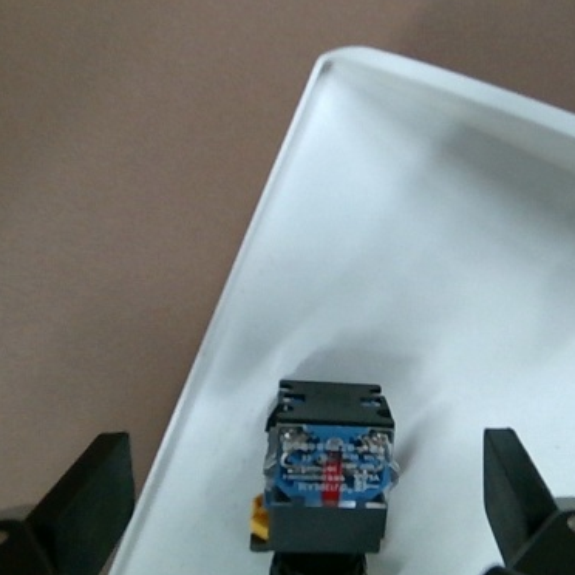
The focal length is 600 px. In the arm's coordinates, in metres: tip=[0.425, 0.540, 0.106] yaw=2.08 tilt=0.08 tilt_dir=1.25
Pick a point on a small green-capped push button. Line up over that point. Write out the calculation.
Small green-capped push button: pixel (330, 478)
Where the gripper would land: (307, 441)
Error right in the image ≈ 0.006 m
Error up in the image ≈ -0.007 m
Image right, in the arm's axes = (cos(yaw), sin(yaw)) = (cos(2.08), sin(2.08)) = (-0.487, 0.873)
Image up, in the arm's axes = (-sin(yaw), cos(yaw)) = (-0.873, -0.487)
Move = error right × image right + error up × image up = 0.006 × (-0.487, 0.873) + (-0.007) × (-0.873, -0.487) = (0.003, 0.009) m
Goal = tip + move = (0.425, 0.540) + (0.003, 0.009) = (0.428, 0.549) m
Distance to move = √(0.003² + 0.009²) = 0.009 m
Lined up before moving (within 0.02 m)? 0.009 < 0.02, so yes
